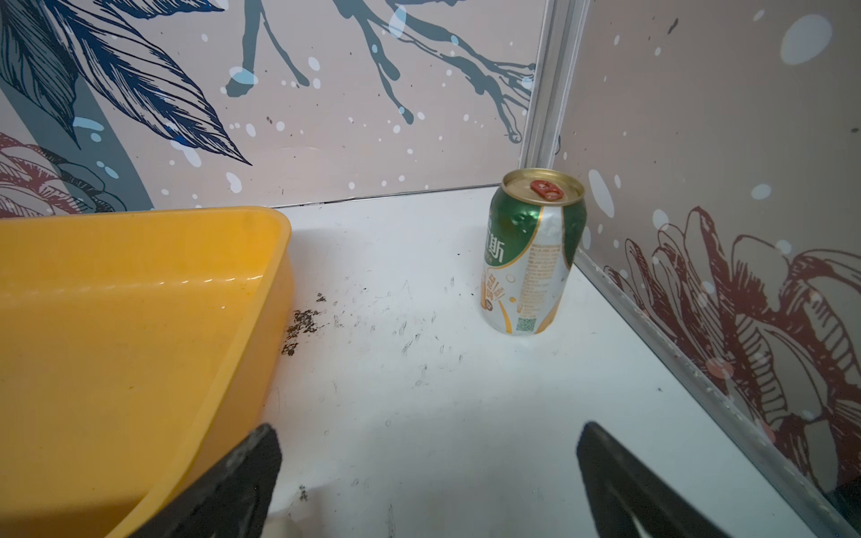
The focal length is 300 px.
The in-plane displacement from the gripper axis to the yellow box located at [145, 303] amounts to 26 cm left and 6 cm down.
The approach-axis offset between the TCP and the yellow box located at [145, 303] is 17 cm.
